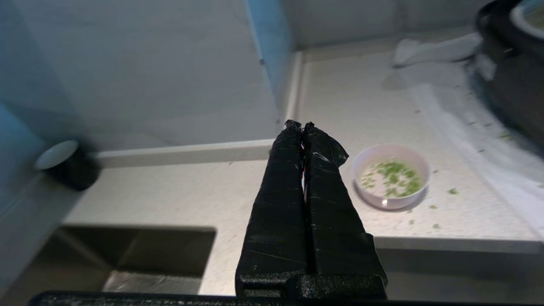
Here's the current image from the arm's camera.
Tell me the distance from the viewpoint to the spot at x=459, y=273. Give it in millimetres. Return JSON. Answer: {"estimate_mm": 512}
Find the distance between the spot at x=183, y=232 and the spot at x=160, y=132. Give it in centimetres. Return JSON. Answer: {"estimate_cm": 22.2}
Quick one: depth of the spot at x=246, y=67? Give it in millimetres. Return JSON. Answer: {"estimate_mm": 464}
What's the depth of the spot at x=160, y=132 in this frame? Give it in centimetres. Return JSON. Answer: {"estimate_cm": 60.3}
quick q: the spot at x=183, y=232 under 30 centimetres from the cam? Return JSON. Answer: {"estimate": false}
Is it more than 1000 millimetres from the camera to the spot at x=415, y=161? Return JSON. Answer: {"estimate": false}
